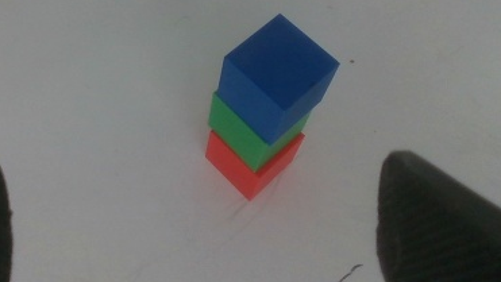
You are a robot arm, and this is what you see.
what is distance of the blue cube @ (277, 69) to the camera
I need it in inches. 14.2
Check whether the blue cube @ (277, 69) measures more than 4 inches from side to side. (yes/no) no
